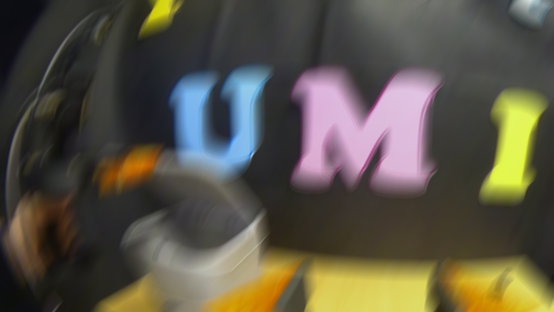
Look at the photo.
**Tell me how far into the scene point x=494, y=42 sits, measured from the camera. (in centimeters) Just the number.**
44.5

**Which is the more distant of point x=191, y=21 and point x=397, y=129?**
point x=191, y=21

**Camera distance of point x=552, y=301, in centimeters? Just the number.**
25.2

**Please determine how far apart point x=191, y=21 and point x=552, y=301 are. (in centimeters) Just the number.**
146.6

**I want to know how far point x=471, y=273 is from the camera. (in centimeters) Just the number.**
52.9

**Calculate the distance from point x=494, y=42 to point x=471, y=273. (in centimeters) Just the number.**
80.9

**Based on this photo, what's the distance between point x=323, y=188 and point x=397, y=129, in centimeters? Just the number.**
25.5

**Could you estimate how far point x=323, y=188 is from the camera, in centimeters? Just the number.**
65.0

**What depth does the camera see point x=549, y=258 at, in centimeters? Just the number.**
41.1

